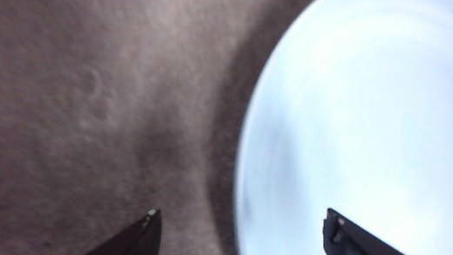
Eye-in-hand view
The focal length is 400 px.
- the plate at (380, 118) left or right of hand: right
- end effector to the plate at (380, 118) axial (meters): 0.065
